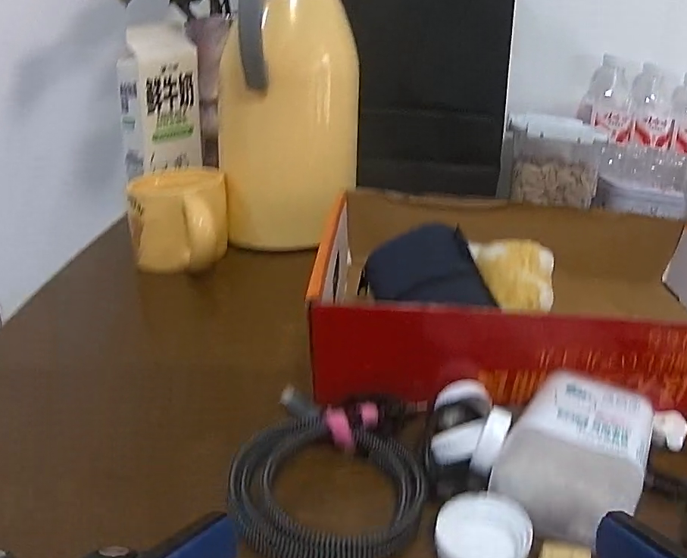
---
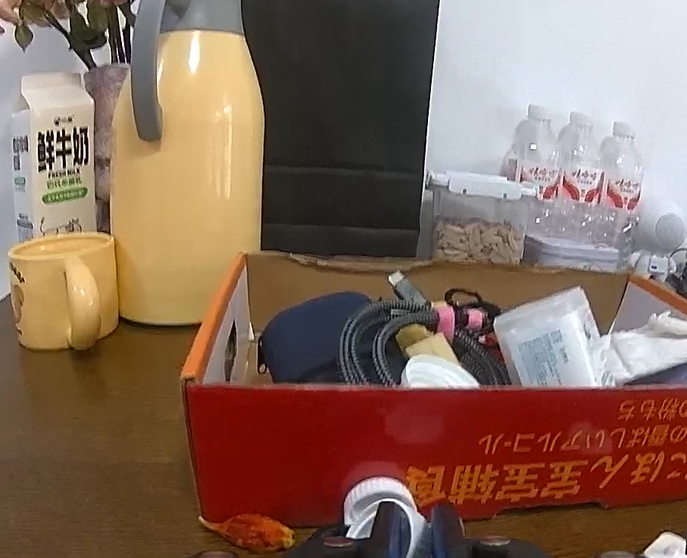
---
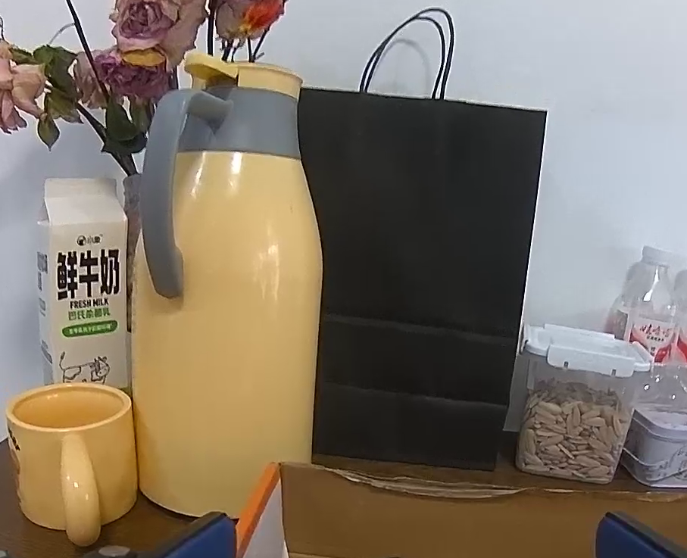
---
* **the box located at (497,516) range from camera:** 30.4 cm
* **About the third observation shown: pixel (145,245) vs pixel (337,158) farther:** Pixel (337,158)
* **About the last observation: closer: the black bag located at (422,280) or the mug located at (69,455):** The mug
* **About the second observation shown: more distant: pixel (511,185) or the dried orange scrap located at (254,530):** Pixel (511,185)
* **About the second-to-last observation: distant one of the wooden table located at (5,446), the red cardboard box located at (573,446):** The wooden table
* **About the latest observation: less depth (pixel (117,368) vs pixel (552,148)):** Pixel (117,368)
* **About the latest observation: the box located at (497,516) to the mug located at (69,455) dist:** 26.2 cm
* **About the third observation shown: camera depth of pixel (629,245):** 56.6 cm
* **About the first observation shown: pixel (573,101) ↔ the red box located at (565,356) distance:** 55.9 cm
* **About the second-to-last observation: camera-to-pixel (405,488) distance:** 21.8 cm
